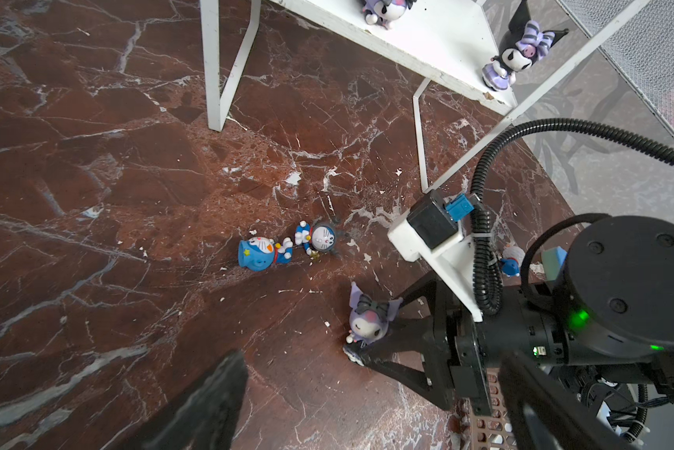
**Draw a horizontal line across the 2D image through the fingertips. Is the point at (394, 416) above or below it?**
Below

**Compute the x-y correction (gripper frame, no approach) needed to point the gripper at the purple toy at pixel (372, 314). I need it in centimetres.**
Right by 0.2 cm / down by 11.1 cm

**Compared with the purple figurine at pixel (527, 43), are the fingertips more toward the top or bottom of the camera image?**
Bottom

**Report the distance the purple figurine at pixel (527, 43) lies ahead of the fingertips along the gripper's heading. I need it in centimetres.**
19.9 cm

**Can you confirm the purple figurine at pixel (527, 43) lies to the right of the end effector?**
Yes

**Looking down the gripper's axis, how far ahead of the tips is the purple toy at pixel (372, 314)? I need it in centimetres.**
12.8 cm

